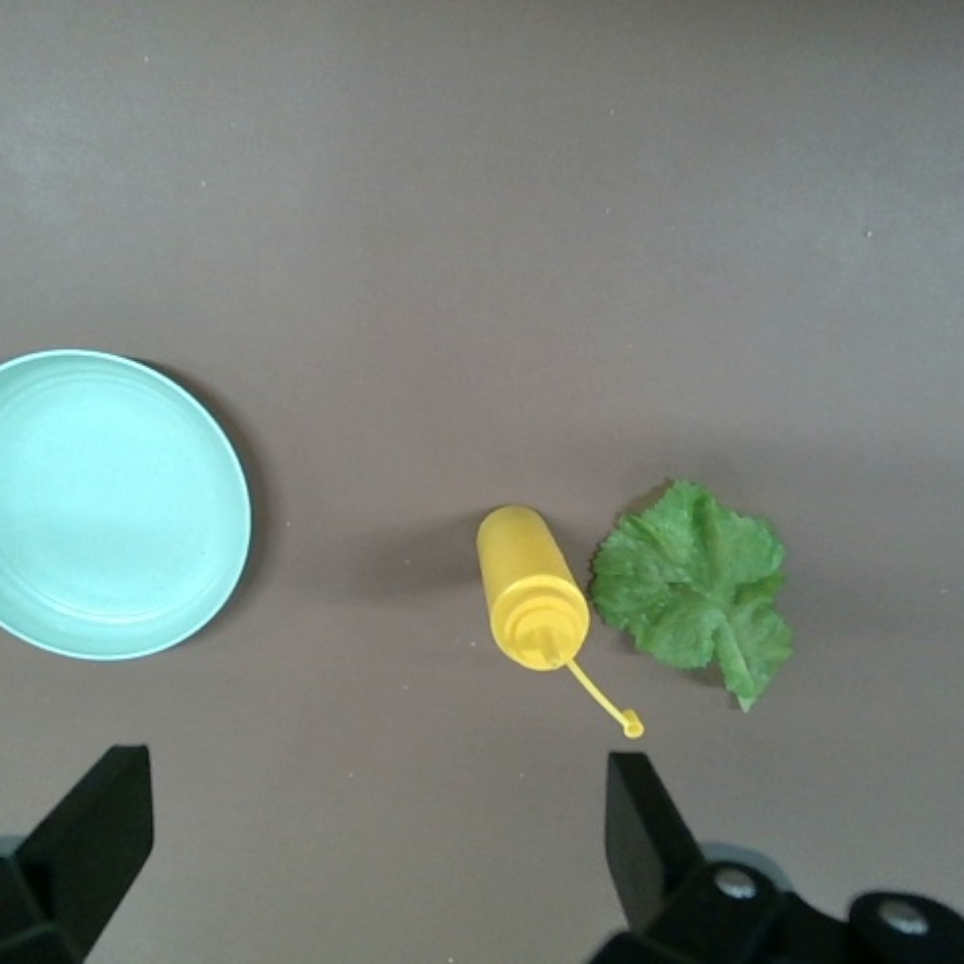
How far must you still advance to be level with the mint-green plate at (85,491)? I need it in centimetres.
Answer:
About 33.2 centimetres
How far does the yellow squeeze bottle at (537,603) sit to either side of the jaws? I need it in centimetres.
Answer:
Right 6.0 centimetres
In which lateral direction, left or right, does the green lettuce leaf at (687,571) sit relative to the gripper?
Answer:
Right
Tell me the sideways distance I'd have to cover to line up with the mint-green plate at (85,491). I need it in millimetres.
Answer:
Left 208 millimetres
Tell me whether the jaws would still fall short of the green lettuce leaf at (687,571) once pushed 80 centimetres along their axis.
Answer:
No
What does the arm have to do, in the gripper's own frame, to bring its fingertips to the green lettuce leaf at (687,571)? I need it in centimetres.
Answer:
Right 17.7 centimetres, then down 3.5 centimetres, then forward 33.6 centimetres
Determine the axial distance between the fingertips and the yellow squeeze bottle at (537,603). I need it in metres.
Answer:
About 0.198 metres
